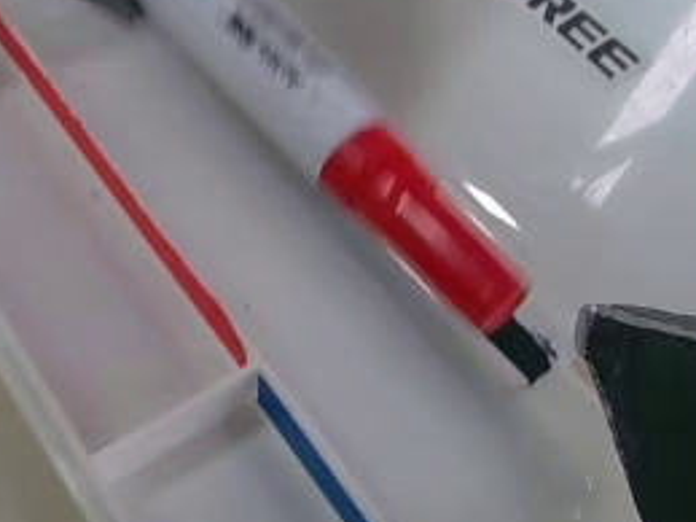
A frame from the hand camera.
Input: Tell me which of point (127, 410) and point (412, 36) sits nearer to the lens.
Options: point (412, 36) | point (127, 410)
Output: point (127, 410)
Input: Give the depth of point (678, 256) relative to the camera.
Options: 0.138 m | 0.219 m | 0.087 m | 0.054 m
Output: 0.219 m
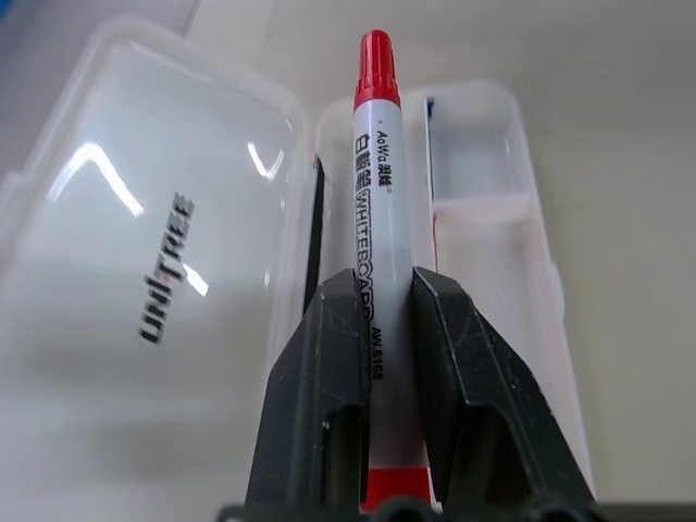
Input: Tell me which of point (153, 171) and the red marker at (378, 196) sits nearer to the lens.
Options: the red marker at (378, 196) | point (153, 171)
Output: the red marker at (378, 196)
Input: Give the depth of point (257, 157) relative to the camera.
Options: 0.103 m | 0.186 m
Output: 0.186 m
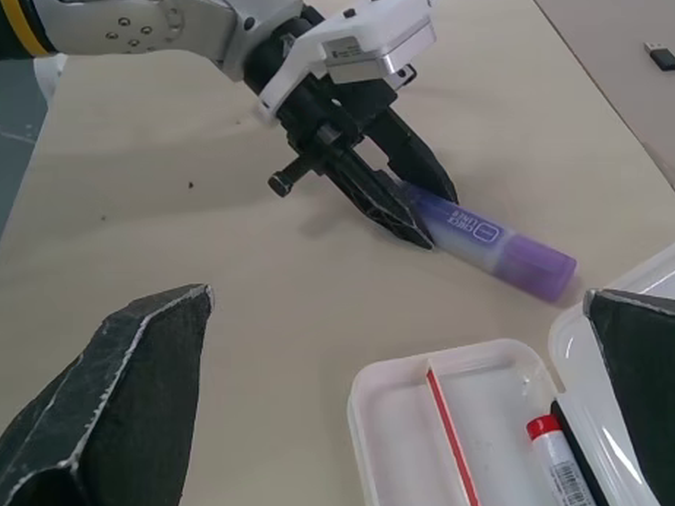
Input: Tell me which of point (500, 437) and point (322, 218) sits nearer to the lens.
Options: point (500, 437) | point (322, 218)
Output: point (500, 437)
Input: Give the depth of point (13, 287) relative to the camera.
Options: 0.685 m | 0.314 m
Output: 0.314 m
